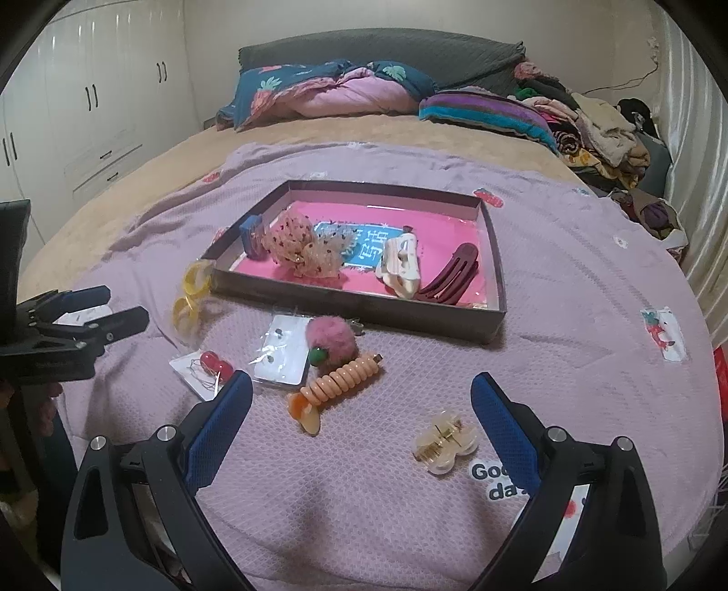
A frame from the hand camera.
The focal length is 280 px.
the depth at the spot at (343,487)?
6.0 in
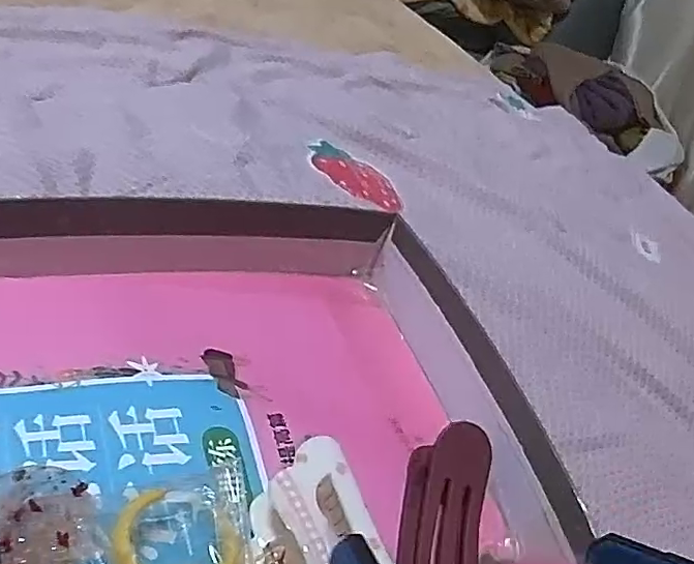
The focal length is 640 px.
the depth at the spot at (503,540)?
9.1 in
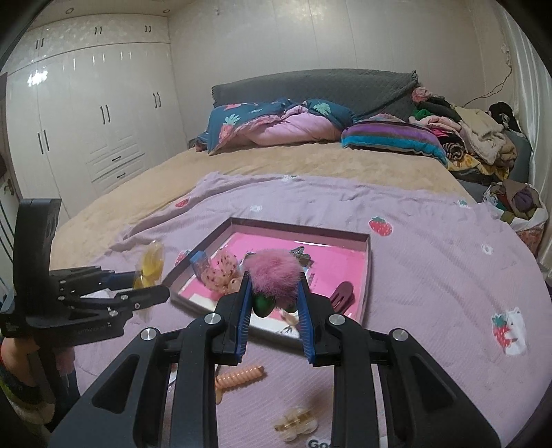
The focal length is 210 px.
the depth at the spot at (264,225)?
17.8 in
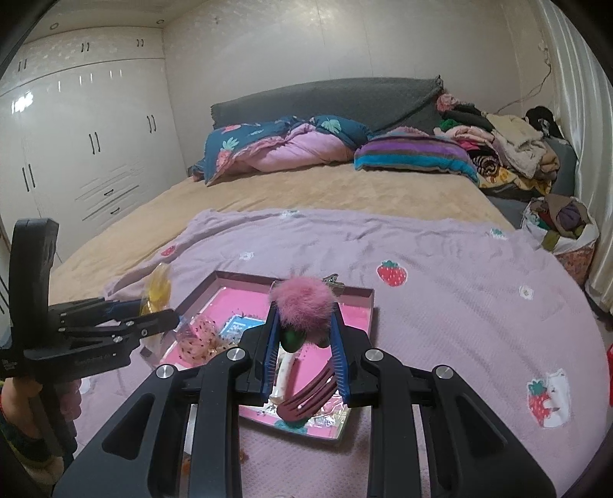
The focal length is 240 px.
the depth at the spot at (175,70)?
74.9 in
